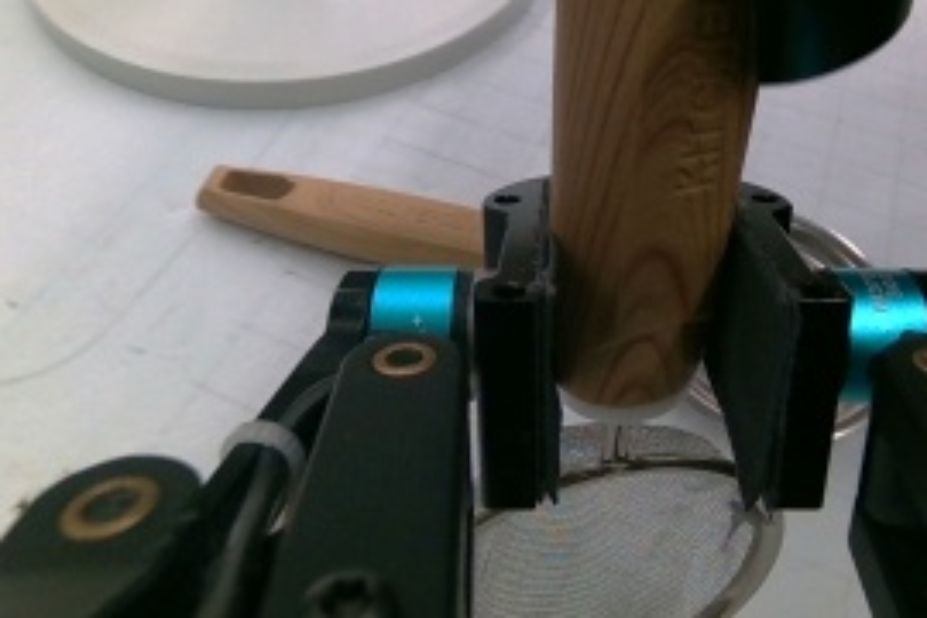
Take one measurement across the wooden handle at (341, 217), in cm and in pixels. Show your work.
True span ≈ 2.0 cm
Opposite edges: (335, 251), (349, 183)
Span in pixels = √((349 − 335)² + (251 − 183)²) = 69 px
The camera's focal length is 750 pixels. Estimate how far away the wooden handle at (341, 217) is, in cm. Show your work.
Depth = focal length × true span ÷ span in pixels = 750 × 2.0 ÷ 69 = 21.7 cm
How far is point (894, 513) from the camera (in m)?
0.07
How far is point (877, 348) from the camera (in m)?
0.07
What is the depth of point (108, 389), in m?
0.19
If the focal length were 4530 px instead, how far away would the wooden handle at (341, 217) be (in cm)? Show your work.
Depth = focal length × true span ÷ span in pixels = 4530 × 2.0 ÷ 69 = 131.3 cm
